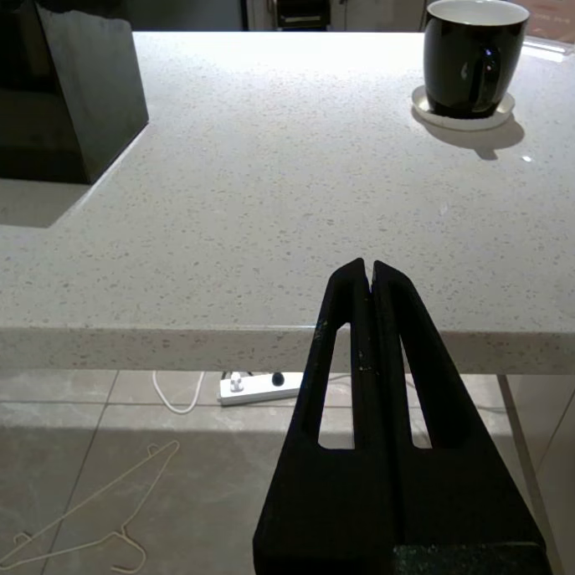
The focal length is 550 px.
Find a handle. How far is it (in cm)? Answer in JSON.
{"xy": [486, 76], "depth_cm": 49.5}
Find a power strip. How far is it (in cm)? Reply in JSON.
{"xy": [244, 390], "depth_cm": 134.7}
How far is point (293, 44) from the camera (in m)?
0.727
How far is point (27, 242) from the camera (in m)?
0.397
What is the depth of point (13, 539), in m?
1.119
